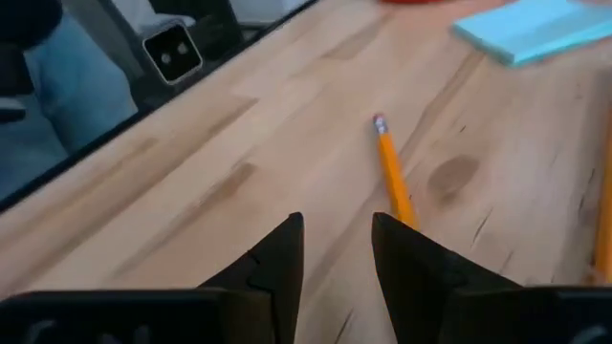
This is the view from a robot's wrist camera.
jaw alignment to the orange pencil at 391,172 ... 2.7cm to the right, 0.3cm up
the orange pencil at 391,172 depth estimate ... 14.8cm
